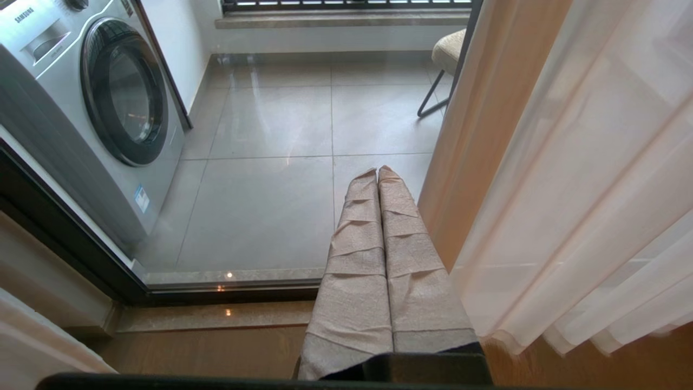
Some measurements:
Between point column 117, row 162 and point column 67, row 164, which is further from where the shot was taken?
Point column 117, row 162
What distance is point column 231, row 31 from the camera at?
Approximately 71.6 in
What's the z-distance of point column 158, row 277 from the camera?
Approximately 48.0 in
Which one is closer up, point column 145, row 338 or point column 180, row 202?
Point column 145, row 338
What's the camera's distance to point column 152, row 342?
Approximately 42.8 in
